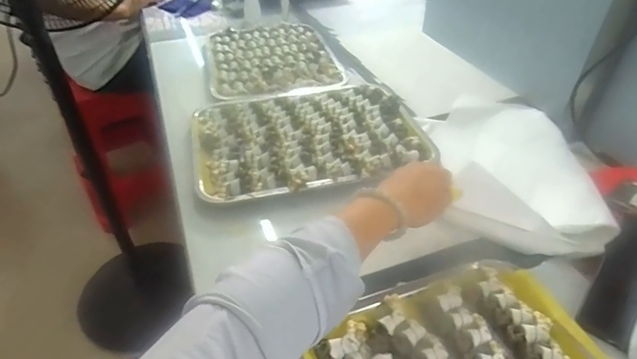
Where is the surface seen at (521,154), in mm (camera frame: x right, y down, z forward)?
(306, -38, 626)

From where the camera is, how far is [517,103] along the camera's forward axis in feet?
2.435

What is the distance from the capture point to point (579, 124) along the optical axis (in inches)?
25.11

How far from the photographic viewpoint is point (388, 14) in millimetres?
1192

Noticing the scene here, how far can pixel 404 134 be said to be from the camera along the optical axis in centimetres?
65.1

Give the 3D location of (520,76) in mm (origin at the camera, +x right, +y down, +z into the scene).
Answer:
(368, -189, 758)

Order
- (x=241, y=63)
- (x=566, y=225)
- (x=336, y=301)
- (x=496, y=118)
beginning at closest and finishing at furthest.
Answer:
(x=336, y=301) < (x=566, y=225) < (x=496, y=118) < (x=241, y=63)

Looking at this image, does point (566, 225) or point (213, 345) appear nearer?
point (213, 345)

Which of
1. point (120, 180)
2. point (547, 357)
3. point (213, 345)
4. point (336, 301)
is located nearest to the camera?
point (213, 345)

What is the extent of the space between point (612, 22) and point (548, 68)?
0.164m

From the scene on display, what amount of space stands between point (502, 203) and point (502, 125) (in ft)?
0.821

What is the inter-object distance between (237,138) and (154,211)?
0.973m

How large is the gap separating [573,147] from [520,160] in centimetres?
11.4

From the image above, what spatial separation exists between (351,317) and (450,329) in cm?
9.5

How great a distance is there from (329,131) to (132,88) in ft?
2.987

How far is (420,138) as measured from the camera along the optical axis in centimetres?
63.4

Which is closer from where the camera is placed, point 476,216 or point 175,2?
point 476,216

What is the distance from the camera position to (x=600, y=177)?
581 mm

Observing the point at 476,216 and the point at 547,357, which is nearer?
the point at 547,357

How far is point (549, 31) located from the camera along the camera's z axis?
2.274 ft

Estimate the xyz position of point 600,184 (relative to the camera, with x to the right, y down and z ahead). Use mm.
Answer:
(384, 7, 565)

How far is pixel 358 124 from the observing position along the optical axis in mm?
670

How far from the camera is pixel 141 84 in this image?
4.327 ft
